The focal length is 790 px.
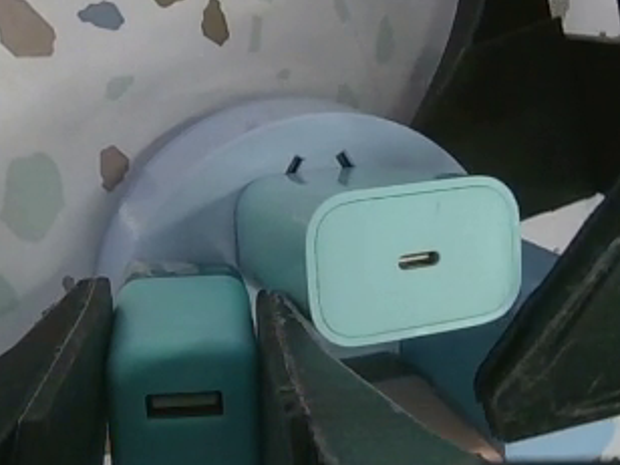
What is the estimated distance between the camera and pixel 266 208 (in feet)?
0.52

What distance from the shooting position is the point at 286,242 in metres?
0.14

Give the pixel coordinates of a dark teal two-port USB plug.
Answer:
[182, 417]

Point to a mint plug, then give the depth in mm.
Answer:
(407, 256), 147 mm

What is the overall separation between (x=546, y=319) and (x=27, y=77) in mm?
123

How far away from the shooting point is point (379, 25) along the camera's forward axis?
0.25m

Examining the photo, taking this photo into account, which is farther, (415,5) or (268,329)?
(415,5)

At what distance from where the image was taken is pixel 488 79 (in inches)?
9.02

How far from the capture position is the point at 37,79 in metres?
0.18

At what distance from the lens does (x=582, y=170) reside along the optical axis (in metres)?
0.25

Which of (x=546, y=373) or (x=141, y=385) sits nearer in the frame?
(x=141, y=385)

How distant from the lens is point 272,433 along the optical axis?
0.270ft

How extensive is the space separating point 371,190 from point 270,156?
42 millimetres

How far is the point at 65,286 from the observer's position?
0.623 feet

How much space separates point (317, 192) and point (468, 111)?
0.321 feet

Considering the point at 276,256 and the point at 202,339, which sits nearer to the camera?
the point at 202,339

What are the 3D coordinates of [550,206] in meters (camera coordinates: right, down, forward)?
(0.073, -0.008, 0.247)

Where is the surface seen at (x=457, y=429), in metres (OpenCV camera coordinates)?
(0.032, 0.043, 0.181)

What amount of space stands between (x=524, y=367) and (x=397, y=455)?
3.17 inches
